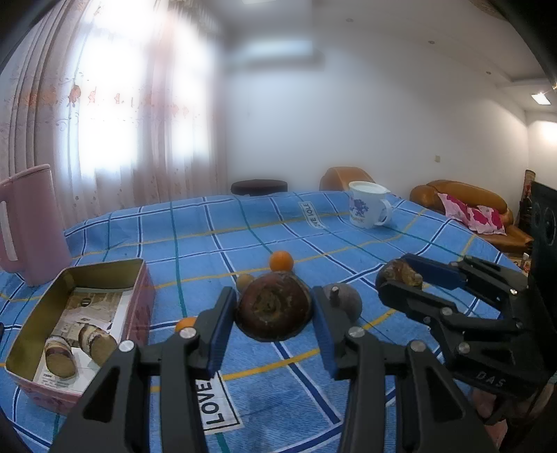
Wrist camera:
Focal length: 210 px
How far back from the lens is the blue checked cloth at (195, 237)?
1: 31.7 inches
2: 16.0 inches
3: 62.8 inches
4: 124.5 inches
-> 2
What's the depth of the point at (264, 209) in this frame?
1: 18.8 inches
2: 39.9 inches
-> 1
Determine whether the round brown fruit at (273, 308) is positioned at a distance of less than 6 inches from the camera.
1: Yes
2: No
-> 1
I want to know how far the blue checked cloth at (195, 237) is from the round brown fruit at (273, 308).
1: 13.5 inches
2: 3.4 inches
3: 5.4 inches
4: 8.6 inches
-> 1
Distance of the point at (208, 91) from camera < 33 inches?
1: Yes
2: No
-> 2
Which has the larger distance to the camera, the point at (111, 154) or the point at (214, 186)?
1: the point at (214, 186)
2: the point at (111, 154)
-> 1
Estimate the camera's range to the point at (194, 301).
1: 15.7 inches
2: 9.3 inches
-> 2
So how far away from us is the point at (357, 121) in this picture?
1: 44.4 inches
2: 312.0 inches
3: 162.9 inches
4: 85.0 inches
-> 4
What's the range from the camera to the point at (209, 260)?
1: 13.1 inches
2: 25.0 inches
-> 1
